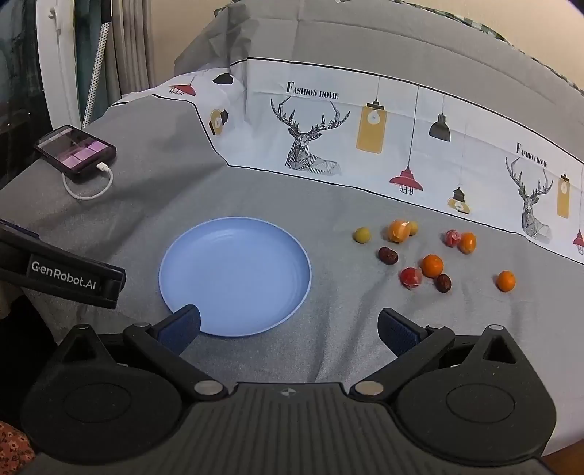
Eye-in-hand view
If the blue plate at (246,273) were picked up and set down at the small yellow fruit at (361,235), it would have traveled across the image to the right.
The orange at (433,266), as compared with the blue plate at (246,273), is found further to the right in the image.
